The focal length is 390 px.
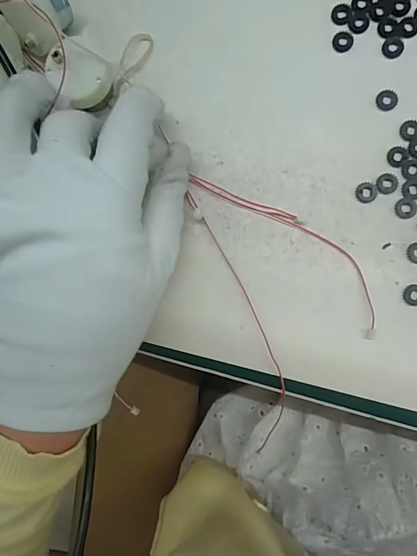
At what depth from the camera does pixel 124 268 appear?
0.522ft

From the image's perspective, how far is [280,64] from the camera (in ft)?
0.705

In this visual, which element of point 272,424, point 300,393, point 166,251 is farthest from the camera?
point 272,424

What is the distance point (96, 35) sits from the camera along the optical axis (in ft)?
0.713

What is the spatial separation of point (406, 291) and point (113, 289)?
0.479 feet

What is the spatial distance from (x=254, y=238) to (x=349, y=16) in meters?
0.128

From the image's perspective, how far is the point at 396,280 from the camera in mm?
203

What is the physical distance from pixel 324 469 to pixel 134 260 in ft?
0.812

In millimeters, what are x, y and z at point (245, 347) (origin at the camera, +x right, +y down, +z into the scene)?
(19, 37, 208)

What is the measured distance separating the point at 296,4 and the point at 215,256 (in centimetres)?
14.5

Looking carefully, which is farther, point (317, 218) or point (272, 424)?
point (272, 424)

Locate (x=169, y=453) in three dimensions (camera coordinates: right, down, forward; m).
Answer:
(-0.038, 0.170, 0.377)

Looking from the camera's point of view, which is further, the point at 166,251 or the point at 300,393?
the point at 300,393

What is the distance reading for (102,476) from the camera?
0.332 meters

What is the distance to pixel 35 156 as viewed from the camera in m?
0.162

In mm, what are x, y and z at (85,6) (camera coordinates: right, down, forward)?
(-71, -157, 221)

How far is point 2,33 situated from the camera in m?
0.198

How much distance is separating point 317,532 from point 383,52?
0.274 metres

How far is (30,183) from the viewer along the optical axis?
6.15 inches

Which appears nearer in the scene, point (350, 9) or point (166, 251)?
point (166, 251)

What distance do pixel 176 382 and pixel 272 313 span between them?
20.6 cm

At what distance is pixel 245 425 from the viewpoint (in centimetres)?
35.9

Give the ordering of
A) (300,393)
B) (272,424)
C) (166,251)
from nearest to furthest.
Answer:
1. (166,251)
2. (300,393)
3. (272,424)
